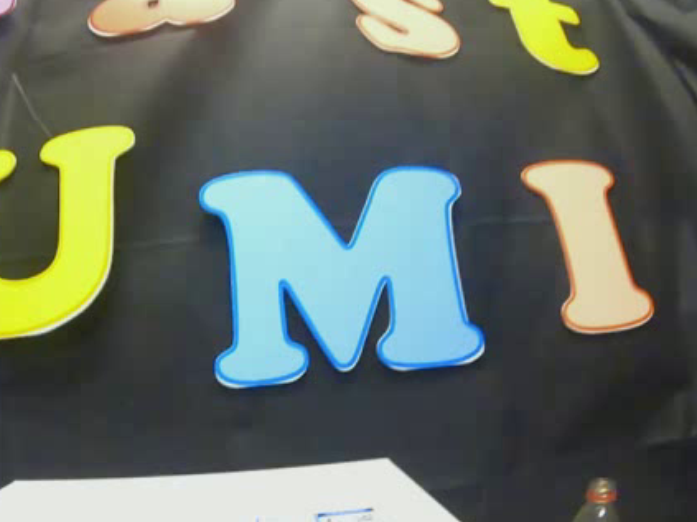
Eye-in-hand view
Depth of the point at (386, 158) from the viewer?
72.2 cm
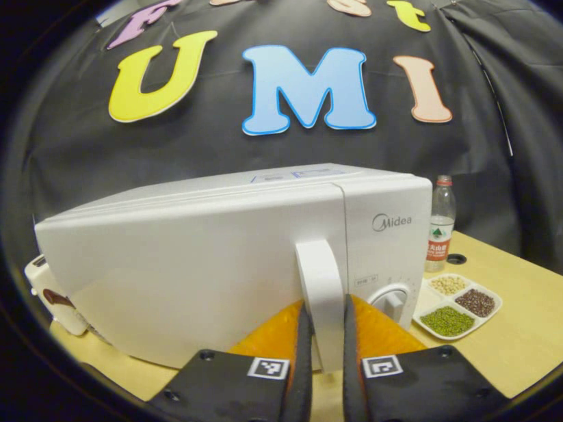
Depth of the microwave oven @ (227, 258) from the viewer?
13.3 cm
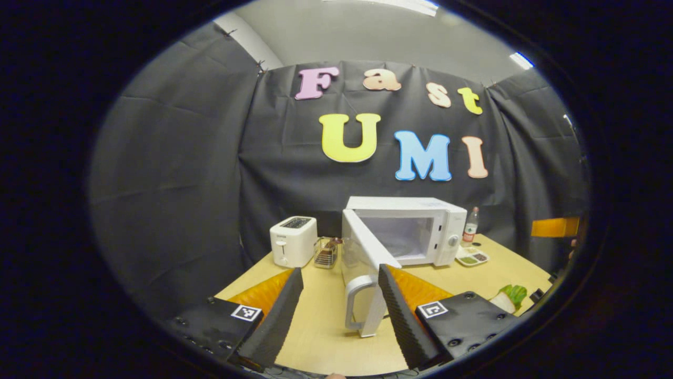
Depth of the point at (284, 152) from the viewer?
91.2 cm
